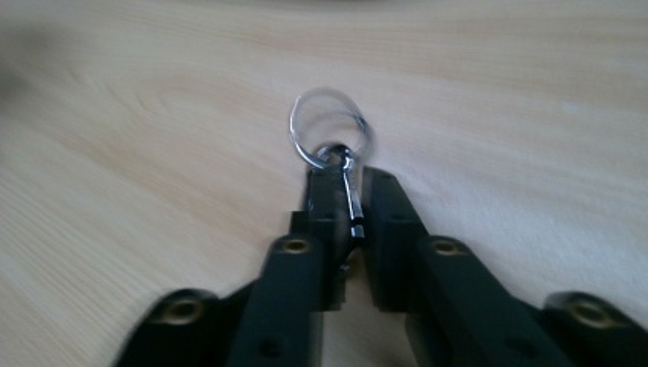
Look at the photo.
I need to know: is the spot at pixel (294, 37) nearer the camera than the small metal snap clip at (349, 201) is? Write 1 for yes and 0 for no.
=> 0
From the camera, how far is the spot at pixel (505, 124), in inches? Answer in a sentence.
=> From where the picture was taken, the spot at pixel (505, 124) is about 4.6 in away.
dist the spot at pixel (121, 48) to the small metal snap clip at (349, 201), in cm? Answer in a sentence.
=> The direct distance between the spot at pixel (121, 48) and the small metal snap clip at (349, 201) works out to 20.8 cm.
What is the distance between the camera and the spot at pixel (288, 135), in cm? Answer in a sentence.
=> In camera coordinates, the spot at pixel (288, 135) has a depth of 14.0 cm.
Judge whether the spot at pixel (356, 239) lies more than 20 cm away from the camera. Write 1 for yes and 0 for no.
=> 0
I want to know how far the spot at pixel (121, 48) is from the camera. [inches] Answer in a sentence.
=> The depth of the spot at pixel (121, 48) is 8.5 in.
